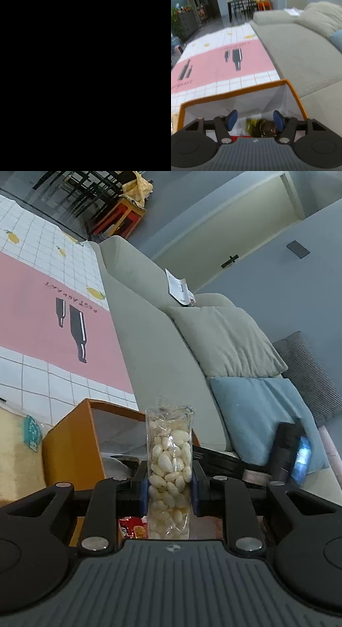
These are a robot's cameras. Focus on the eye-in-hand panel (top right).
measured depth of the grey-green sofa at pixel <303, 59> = 374 millimetres.
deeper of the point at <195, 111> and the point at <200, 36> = The point at <200, 36>.
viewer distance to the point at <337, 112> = 212 millimetres.
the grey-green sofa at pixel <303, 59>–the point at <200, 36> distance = 2723 millimetres.
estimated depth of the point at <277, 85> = 168 millimetres.
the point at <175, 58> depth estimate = 1533 millimetres.
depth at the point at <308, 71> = 330 millimetres.
